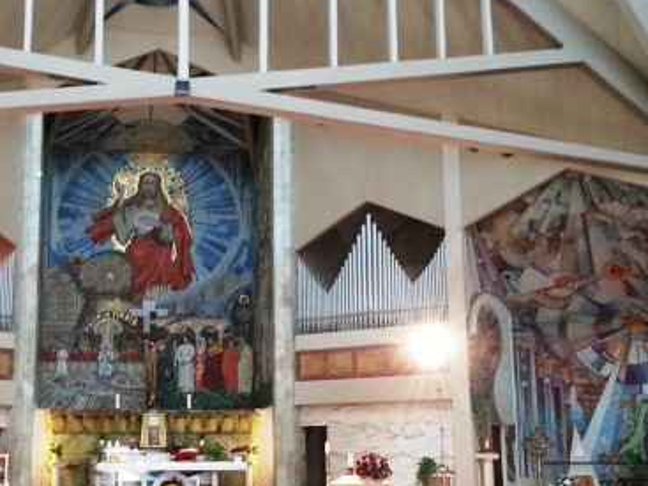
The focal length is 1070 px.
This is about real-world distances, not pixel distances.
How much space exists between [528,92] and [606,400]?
5234 millimetres

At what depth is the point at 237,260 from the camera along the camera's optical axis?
22.8m

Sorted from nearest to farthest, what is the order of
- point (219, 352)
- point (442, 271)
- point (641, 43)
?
point (641, 43) → point (442, 271) → point (219, 352)

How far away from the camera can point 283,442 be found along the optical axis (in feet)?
63.2

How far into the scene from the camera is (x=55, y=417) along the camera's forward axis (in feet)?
66.7

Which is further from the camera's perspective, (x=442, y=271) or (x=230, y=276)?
(x=230, y=276)

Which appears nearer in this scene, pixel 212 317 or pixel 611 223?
pixel 611 223

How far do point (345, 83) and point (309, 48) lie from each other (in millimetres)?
5964

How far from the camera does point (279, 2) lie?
16662mm

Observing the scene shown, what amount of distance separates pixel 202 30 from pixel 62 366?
7145 mm

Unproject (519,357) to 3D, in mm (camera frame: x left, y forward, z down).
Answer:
(-3015, 16851, 1778)

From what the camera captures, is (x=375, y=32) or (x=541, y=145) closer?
(x=541, y=145)

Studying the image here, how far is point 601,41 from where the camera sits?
12068mm

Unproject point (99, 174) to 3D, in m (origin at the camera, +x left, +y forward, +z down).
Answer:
(4.86, 22.97, -1.49)

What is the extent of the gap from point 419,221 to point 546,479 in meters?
5.18

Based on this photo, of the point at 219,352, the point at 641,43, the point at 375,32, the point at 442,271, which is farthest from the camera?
the point at 219,352

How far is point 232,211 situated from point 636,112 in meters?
12.3

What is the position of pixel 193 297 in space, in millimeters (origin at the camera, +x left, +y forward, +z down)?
(2763, 22496, 1156)

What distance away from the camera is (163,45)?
19264 millimetres

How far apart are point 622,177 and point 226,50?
9.03 m

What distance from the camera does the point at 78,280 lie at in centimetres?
2213

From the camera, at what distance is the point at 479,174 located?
17320 millimetres

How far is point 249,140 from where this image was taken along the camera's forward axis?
23.4m
